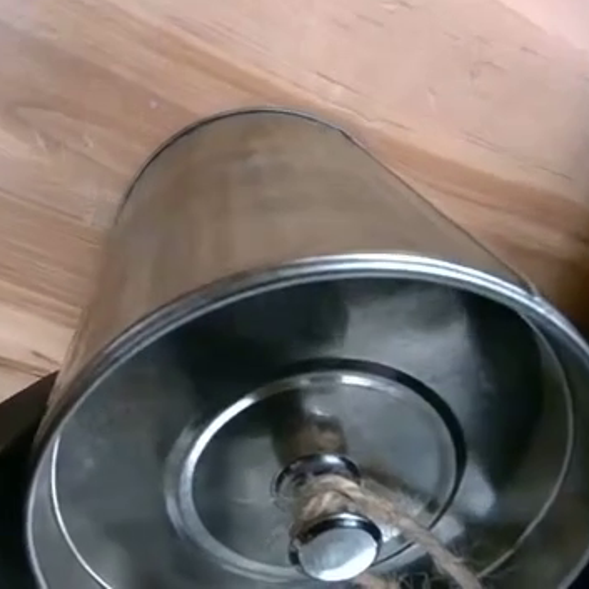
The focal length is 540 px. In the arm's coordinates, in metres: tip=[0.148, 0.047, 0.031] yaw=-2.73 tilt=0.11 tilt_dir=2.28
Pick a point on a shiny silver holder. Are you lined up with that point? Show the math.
Shiny silver holder: at (321, 424)
Going straight down, the gripper lands at: (299, 383)
Offset right in the picture: about 0.000 m
Offset up in the picture: about 0.010 m (measured in the arm's xy plane; from this camera angle, the point appears below the landing spot)
Picture right, in the arm's axes = (cos(yaw), sin(yaw)) = (cos(-2.73), sin(-2.73)) = (-0.916, -0.400)
Picture up, in the arm's axes = (-sin(yaw), cos(yaw)) = (0.400, -0.916)
Move = offset right * picture right + offset up * picture up = 0.000 * (-0.916, -0.400) + 0.010 * (0.400, -0.916) = (0.004, -0.009) m
Goal = tip + move = (0.148, 0.047) + (0.004, -0.009) = (0.152, 0.038) m
Length of the move = sqrt(0.004^2 + (-0.009)^2) = 0.010 m
Lined up (within 0.02 m)? 0.010 < 0.02, so yes
